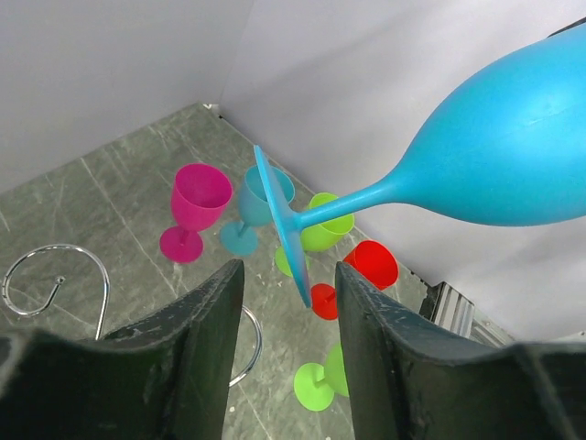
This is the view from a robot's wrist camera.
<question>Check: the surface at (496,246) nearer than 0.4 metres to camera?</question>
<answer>no</answer>
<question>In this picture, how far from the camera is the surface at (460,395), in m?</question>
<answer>0.046 metres</answer>
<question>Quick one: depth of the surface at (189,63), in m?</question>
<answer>0.717 metres</answer>
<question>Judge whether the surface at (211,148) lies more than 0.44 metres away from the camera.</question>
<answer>yes</answer>
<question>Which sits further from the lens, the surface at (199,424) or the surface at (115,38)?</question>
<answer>the surface at (115,38)</answer>
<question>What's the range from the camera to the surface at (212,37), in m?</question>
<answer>0.707 metres</answer>
